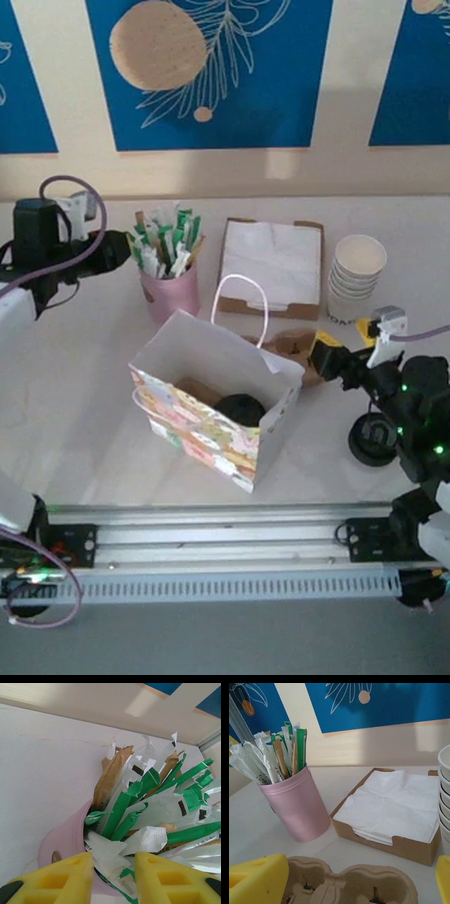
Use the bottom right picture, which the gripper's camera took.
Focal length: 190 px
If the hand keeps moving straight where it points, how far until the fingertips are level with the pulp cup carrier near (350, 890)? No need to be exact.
4 inches.
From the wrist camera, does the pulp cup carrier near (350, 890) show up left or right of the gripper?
Left.
